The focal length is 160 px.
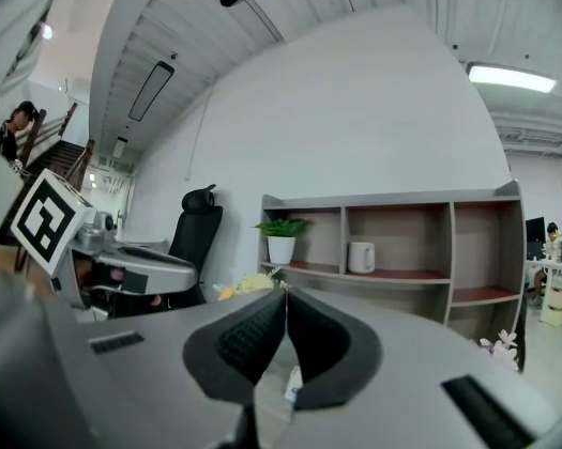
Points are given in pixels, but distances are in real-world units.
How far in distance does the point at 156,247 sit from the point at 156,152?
205.3cm

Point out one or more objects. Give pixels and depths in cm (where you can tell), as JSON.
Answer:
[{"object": "tissues", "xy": [291, 386]}, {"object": "wooden shelf", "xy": [398, 277], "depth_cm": 38.2}]

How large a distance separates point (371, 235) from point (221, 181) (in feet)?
2.999

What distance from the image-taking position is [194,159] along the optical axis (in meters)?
1.262

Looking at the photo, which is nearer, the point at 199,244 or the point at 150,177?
the point at 199,244

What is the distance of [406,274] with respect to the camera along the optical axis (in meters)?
0.405

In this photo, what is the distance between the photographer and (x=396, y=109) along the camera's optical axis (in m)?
0.478

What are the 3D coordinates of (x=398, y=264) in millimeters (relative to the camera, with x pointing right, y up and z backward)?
(390, -141, -467)

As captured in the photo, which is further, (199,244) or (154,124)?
(154,124)

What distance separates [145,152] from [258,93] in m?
3.543

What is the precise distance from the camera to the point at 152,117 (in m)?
1.951

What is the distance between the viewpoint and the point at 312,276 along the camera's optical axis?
626mm

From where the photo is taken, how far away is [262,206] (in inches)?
24.34

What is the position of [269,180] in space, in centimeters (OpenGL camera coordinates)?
(-5.9, 22.1, -78.3)

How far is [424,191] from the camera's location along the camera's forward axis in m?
0.429

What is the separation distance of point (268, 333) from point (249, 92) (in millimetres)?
1407

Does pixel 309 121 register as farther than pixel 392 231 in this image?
Yes

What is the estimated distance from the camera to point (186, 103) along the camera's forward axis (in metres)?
1.770
